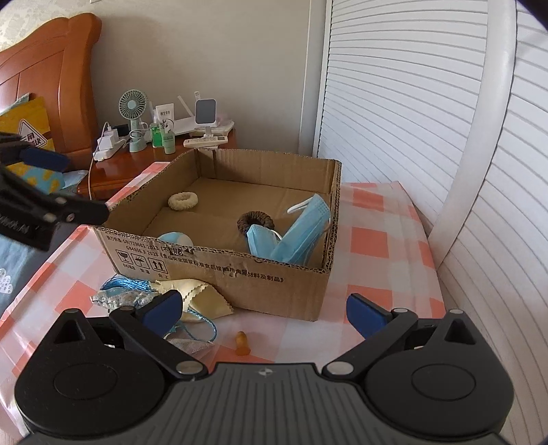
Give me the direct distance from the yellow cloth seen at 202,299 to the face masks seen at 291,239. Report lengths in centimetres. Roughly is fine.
Around 10 centimetres.

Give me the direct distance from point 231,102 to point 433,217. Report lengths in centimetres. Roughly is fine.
Around 82 centimetres.

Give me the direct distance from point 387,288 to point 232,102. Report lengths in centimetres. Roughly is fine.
Around 89 centimetres.

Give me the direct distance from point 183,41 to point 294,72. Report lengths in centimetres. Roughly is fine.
Around 45 centimetres.

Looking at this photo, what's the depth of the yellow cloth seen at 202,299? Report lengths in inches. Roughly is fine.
Around 9 inches.

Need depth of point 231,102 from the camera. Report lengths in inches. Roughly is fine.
I'd say 35 inches.

